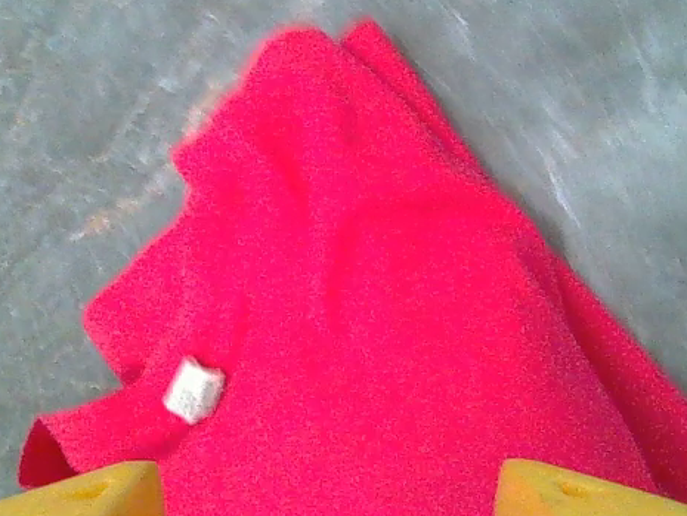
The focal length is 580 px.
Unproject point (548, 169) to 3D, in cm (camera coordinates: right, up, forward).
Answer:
(6.4, 2.8, 18.2)

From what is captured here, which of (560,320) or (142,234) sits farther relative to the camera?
(142,234)

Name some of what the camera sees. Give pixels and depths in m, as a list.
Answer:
- cloth (395, 351): 0.182 m
- tag (192, 391): 0.224 m

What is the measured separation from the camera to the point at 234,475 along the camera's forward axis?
210 mm

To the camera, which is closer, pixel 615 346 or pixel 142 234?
pixel 615 346

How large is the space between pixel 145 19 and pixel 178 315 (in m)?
0.143

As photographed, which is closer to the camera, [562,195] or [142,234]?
[562,195]

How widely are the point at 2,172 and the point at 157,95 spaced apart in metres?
0.135

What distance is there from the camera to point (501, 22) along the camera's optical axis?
19.0cm

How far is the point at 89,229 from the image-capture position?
295 millimetres

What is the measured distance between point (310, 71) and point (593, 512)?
15.8 centimetres

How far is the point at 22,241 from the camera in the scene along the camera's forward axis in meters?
0.325

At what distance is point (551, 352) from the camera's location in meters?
0.162

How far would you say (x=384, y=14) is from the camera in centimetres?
21.0

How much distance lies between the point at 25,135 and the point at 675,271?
0.324 metres

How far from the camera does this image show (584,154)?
0.582 feet

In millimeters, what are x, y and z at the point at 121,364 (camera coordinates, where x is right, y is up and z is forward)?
(-103, -50, 264)

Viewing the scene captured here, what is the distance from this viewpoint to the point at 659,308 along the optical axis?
168 millimetres
